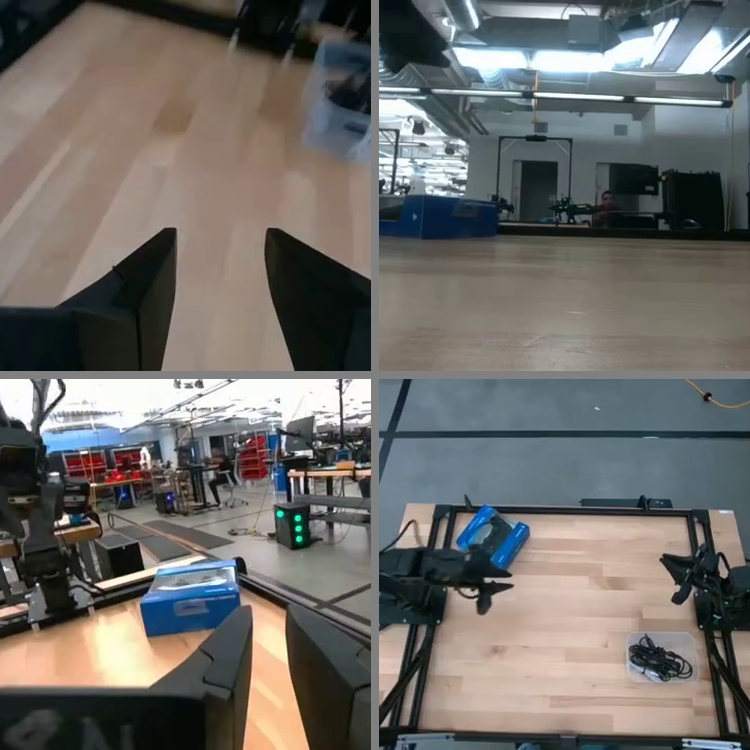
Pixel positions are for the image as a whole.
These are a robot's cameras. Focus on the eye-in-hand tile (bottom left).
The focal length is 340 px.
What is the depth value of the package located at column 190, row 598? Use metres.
0.578 metres

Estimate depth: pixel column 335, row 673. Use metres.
0.064 metres

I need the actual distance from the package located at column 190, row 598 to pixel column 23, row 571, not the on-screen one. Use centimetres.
33.9 centimetres

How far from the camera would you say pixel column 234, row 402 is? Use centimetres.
521.0 centimetres

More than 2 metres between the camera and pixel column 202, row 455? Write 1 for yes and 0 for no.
1

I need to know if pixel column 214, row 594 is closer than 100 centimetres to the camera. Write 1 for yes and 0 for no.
1

